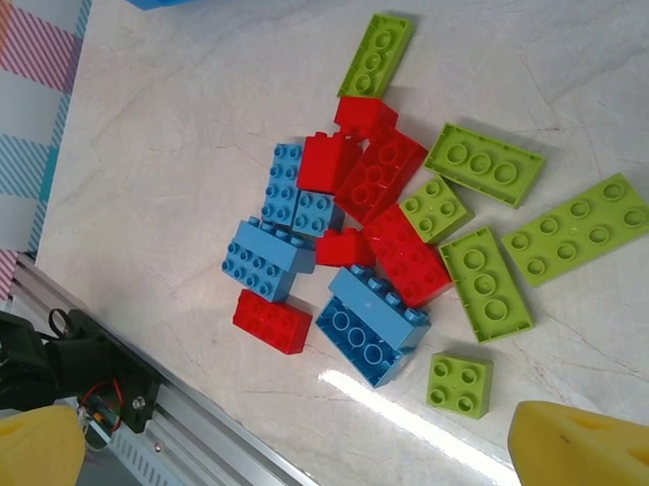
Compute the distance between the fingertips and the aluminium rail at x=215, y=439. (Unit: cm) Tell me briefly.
33.8 centimeters away.
